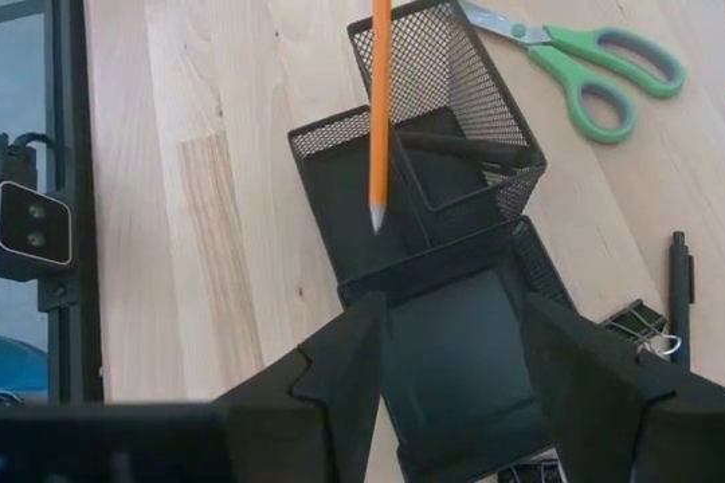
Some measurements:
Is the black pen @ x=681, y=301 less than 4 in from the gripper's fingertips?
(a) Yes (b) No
(b) No
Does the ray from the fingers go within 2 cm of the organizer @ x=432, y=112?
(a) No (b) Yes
(a) No
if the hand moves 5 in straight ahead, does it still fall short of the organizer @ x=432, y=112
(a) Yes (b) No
(a) Yes
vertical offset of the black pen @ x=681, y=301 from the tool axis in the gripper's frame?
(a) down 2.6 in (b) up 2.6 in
(a) down 2.6 in
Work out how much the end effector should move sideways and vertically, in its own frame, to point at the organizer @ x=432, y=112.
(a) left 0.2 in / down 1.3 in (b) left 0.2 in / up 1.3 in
(b) left 0.2 in / up 1.3 in
